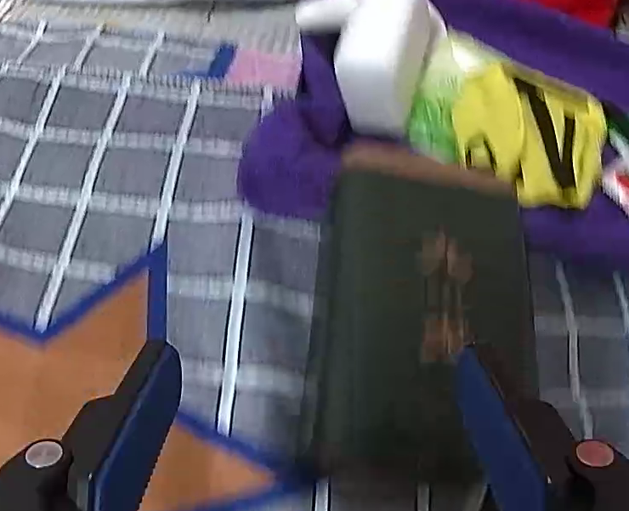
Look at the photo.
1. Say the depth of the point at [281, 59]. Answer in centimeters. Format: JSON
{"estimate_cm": 31.6}
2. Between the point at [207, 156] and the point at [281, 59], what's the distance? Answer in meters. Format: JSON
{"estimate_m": 0.095}
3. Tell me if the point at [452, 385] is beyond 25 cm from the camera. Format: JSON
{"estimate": false}
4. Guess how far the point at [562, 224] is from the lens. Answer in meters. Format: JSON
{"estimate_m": 0.241}
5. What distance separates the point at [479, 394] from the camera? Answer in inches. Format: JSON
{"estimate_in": 3.9}
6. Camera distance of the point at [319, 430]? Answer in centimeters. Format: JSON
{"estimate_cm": 15.6}
